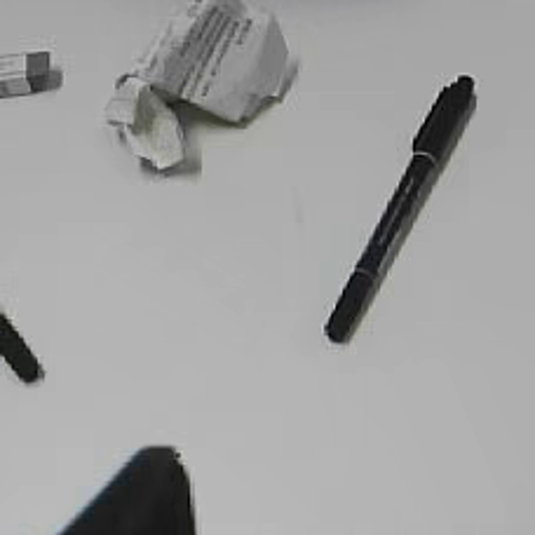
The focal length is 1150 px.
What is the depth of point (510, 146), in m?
0.463
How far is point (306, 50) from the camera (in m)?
0.503
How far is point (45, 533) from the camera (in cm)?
36.6
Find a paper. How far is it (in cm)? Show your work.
Pixel: (219, 59)
Endpoints: (120, 139), (274, 20)
Size in the image = √((274 - 120)² + (139 - 20)²) = 195 px
True size ≈ 8.0 cm
Distance from the camera = focal length × true size / size in the image = 1150 × 8.0 / 195 = 47.2 cm
